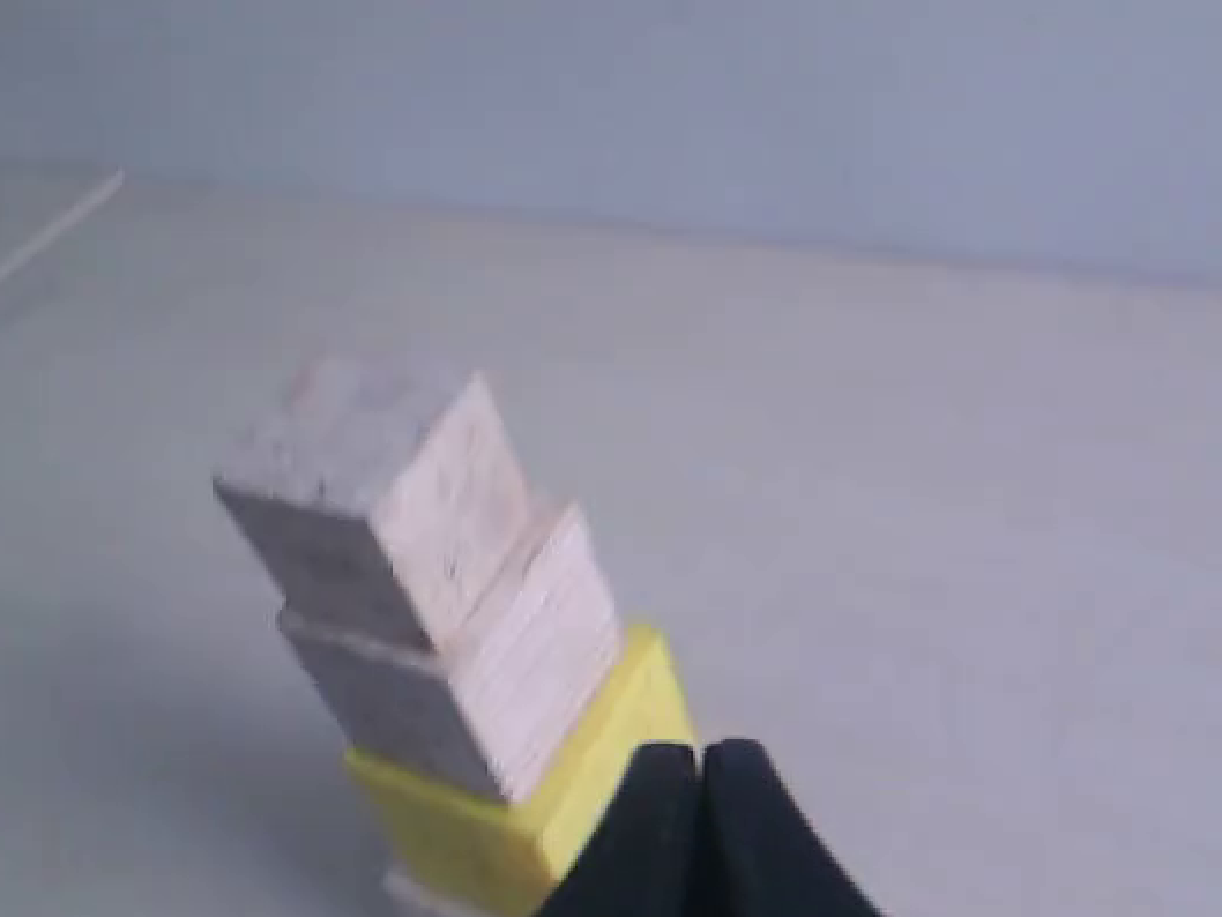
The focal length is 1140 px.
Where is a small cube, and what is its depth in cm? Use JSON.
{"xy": [474, 714], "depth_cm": 24.2}
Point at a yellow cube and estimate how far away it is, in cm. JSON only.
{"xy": [495, 855], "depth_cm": 27.3}
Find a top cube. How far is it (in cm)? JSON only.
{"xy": [377, 495], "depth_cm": 20.6}
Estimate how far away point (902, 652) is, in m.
0.45
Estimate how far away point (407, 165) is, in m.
0.74
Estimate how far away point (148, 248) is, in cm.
80.8
